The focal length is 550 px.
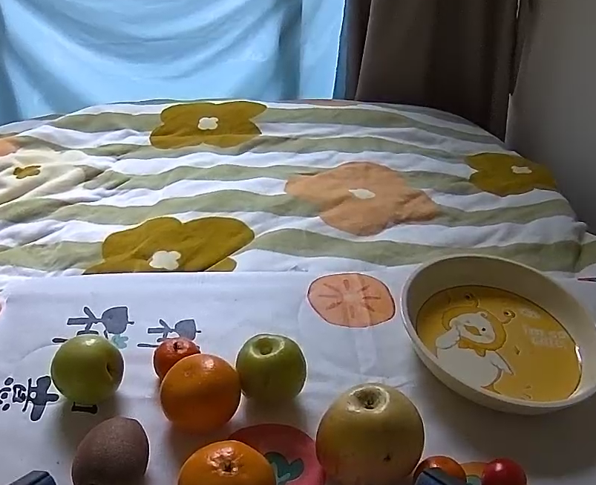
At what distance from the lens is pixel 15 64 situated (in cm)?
155.1

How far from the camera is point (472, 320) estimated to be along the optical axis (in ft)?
1.634

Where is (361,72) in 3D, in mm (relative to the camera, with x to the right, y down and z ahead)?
(197, -520, 1626)

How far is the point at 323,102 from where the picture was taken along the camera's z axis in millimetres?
1488

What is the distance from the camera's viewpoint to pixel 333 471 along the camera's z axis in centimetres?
33.4

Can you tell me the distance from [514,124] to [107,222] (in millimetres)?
1238

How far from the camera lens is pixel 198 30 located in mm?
1621

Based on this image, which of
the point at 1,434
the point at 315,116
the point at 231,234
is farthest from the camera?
the point at 315,116

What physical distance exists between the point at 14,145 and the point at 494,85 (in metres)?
1.362

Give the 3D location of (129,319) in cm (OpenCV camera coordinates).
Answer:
(-15.1, 6.7, 47.8)

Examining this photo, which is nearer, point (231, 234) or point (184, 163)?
point (231, 234)

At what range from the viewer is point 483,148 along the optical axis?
4.445 feet

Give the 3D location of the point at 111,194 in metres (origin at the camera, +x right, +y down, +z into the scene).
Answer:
(-0.370, -0.104, 1.073)

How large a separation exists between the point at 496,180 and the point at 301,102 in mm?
562

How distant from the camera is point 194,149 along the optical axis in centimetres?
123.1

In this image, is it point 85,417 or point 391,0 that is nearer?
point 85,417

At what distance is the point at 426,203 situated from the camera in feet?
3.560

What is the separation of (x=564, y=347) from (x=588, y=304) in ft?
0.356

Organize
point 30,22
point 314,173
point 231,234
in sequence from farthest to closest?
point 30,22 → point 314,173 → point 231,234

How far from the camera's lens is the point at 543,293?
1.701 ft

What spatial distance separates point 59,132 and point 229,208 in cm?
57.9

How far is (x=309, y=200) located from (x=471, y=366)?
0.634 m

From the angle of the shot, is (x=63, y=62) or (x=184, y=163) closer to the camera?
(x=184, y=163)
